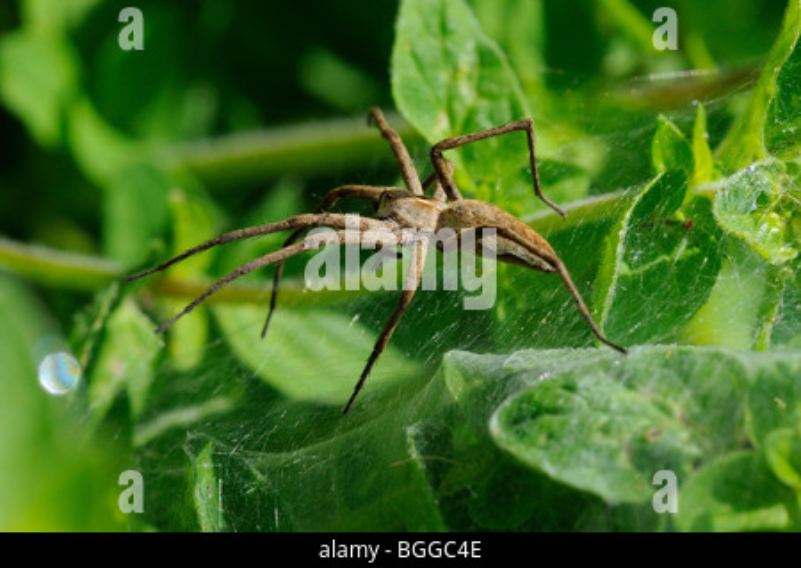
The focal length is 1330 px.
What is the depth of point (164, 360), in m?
0.13
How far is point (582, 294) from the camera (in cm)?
10.6
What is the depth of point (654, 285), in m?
0.10
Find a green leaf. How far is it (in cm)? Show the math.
Pixel: (625, 421)
Endpoints: (495, 442), (739, 399)
Span in pixels = √((739 - 495)² + (442 - 399)²) = 248 px
Physical span ≈ 1.6 cm
Depth = focal length × physical span / span in pixels = 1330 × 1.6 / 248 = 8.6 cm
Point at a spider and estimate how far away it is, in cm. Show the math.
Pixel: (399, 219)
Endpoints: (129, 276), (559, 209)
Span in pixels = √((559 - 129)² + (276 - 209)²) = 435 px
Physical span ≈ 3.7 cm
Depth = focal length × physical span / span in pixels = 1330 × 3.7 / 435 = 11.3 cm
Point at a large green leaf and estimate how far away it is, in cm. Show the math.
Pixel: (657, 264)
Endpoints: (625, 344), (686, 173)
Span in pixels = √((686 - 625)² + (344 - 173)²) = 182 px
Physical span ≈ 1.4 cm
Depth = focal length × physical span / span in pixels = 1330 × 1.4 / 182 = 10.2 cm
